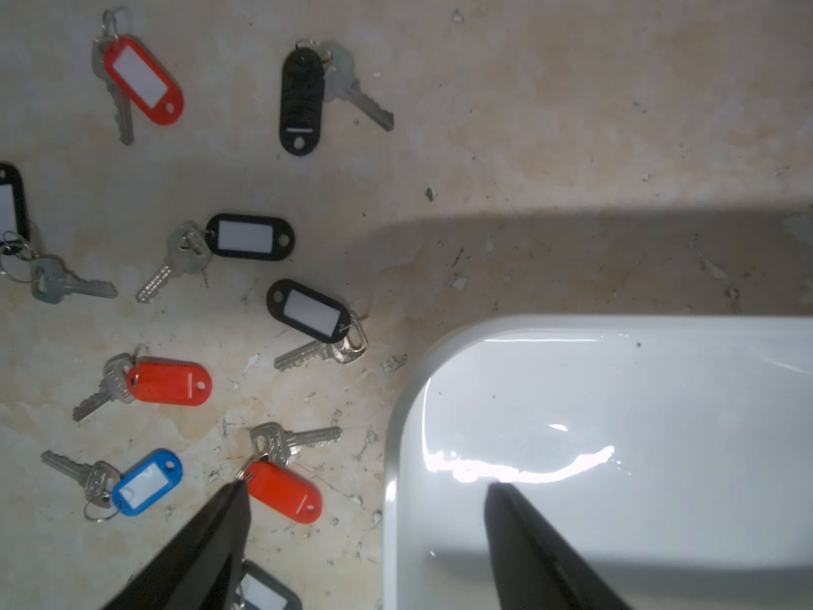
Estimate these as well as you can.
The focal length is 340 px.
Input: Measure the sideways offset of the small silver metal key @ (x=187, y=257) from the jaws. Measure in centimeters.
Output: 10.6 centimeters left
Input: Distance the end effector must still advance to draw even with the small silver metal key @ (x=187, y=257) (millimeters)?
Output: 119 millimeters
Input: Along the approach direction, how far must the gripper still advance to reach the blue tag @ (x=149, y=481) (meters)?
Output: 0.073 meters
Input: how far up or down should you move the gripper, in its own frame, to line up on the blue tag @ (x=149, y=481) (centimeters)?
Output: 8.9 centimeters down
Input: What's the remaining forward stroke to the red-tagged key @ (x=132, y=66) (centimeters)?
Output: 15.7 centimeters
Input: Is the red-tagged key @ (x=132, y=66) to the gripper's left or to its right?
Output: Left
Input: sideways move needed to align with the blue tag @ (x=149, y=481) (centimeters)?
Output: 13.4 centimeters left
